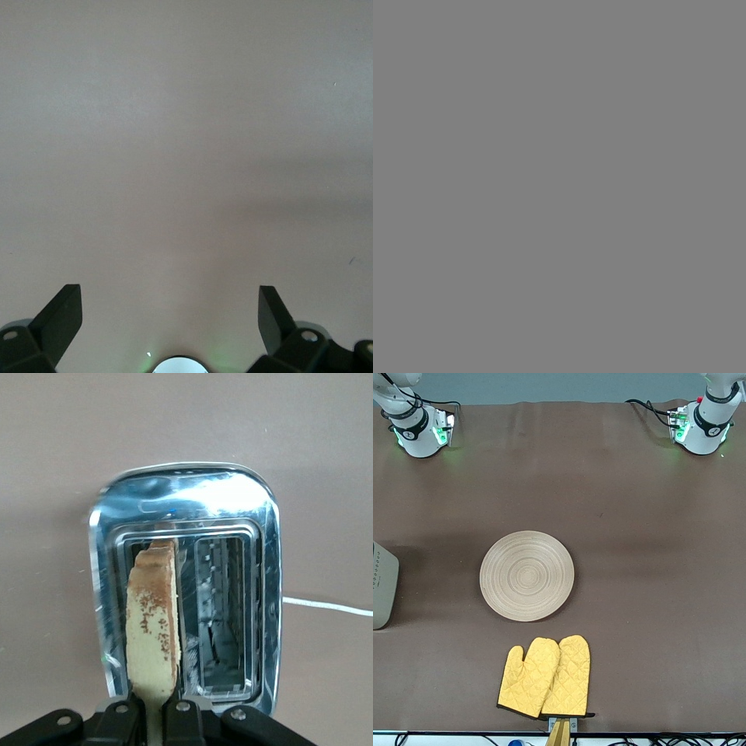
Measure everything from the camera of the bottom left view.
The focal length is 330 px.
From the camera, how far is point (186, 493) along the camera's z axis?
0.793 ft

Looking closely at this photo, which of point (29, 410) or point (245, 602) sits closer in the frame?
point (245, 602)

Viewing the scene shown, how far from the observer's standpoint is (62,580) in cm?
44.3

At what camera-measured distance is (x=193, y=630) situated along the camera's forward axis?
270 millimetres

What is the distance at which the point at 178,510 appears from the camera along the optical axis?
0.243 metres

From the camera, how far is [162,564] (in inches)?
5.57

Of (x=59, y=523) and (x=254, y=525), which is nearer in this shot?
(x=254, y=525)

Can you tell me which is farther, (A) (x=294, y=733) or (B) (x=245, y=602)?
(B) (x=245, y=602)

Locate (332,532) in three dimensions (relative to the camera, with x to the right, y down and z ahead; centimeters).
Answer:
(19.3, -3.6, 43.6)

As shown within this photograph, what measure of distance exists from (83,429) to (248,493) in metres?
0.256

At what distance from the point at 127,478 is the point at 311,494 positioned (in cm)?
27.4

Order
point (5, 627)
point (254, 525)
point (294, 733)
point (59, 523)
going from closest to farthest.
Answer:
point (294, 733) < point (254, 525) < point (59, 523) < point (5, 627)

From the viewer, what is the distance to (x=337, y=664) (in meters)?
0.483

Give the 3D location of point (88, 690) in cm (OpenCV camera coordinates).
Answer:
(-14.6, 19.6, 48.4)

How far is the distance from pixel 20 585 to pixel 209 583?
265 mm

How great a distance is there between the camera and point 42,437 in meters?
0.400

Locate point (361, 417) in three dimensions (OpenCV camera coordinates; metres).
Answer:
(0.214, -0.174, 0.404)

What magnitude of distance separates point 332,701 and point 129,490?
1.489 ft

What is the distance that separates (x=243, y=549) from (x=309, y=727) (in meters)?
0.393

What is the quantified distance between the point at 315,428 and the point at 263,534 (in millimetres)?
231

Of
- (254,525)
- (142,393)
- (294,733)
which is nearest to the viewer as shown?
(294,733)

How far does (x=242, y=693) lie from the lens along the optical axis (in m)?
0.293

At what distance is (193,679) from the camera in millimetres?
283
